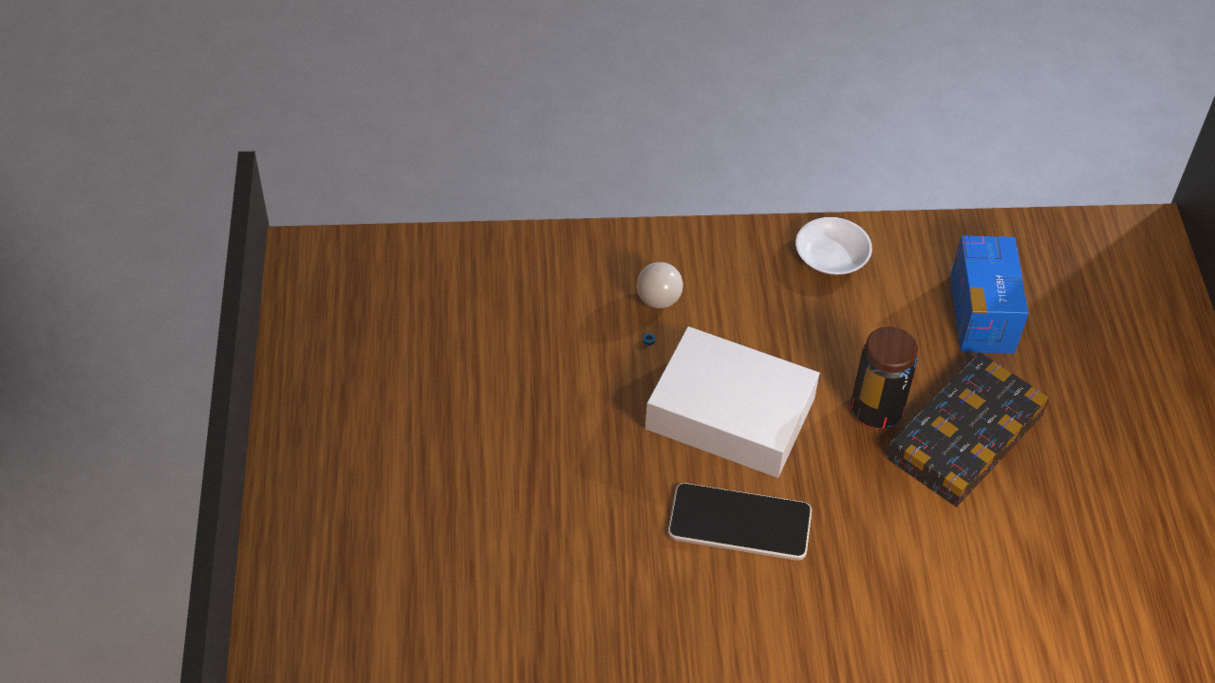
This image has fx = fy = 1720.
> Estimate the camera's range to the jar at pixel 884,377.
1.93 metres
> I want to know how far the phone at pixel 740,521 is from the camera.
1.92 metres
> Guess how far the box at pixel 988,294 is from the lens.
2.04 metres
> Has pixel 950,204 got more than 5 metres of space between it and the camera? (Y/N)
N
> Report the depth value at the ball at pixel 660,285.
2.08 metres
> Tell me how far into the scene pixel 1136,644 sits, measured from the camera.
1.84 metres
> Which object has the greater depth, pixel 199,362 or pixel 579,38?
Pixel 579,38
